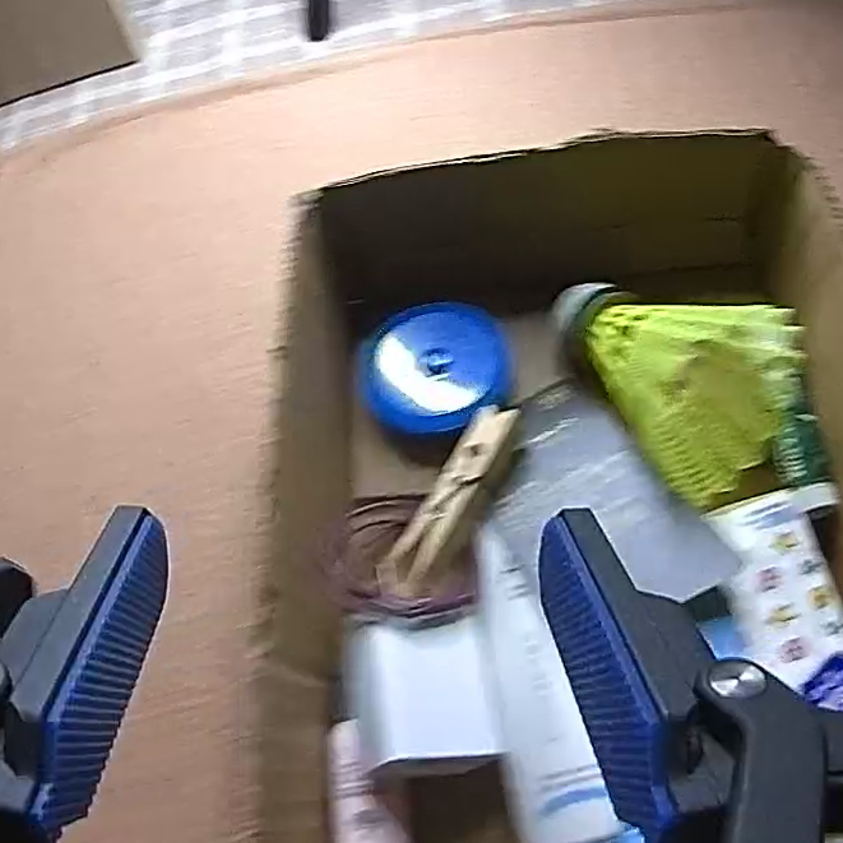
**What would you say the width of the blue lid seen at (434, 365) is?
[a] 15.4 centimetres
[b] 8.8 centimetres
[c] 5.0 centimetres**
[c]

**camera to the blue lid seen at (434, 365) distance pls
[a] 40.5 centimetres
[b] 26.0 centimetres**
[b]

**What depth would a depth sensor at the camera report for the wooden clothespin?
[a] 10.7 centimetres
[b] 22.0 centimetres**
[b]

